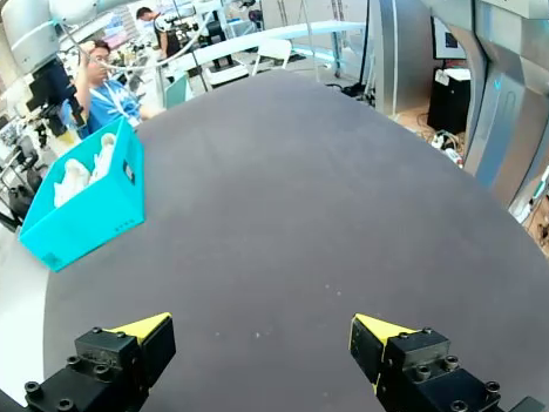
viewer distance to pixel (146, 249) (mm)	418
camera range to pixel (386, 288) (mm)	297
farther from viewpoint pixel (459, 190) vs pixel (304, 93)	pixel (304, 93)
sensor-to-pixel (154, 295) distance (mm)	347
